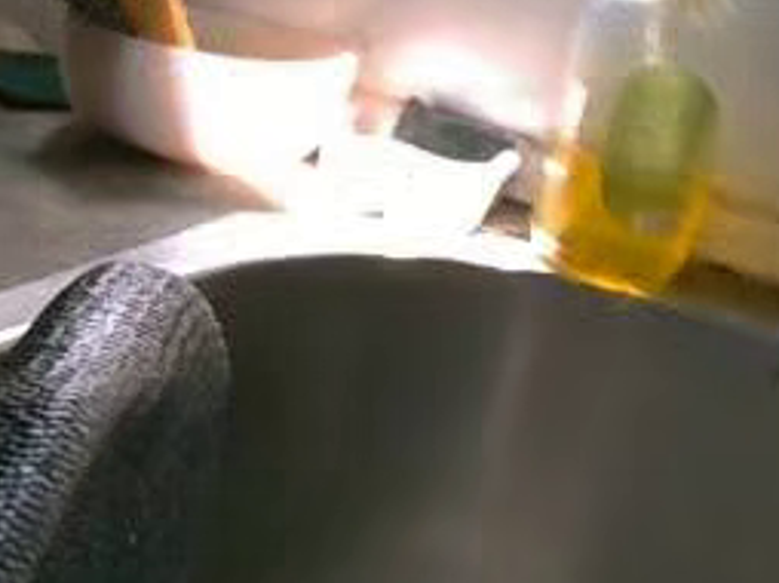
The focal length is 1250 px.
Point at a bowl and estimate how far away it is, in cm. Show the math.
Location: (246, 102)
Edge pixels: (63, 56), (347, 120)
Apparent span = √((347 - 63)² + (120 - 56)²) = 291 px
Real span ≈ 12.4 cm
Depth = focal length × real span / apparent span = 1250 × 12.4 / 291 = 53.3 cm
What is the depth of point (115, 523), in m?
0.074
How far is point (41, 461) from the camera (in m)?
0.068
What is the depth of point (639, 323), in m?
0.504
